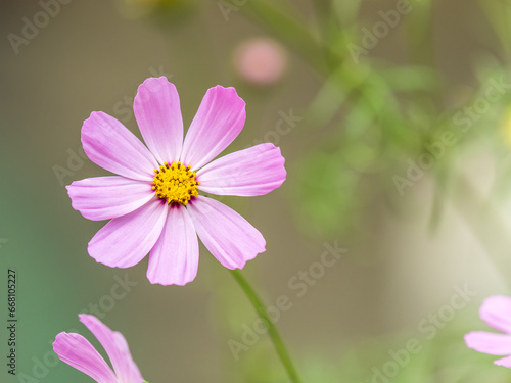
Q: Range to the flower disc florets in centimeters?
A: 29
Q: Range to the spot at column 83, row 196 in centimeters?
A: 27
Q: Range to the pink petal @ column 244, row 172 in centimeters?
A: 28
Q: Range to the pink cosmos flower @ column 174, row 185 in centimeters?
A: 29
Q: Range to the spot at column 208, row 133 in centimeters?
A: 29
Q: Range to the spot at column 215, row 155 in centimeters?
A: 29
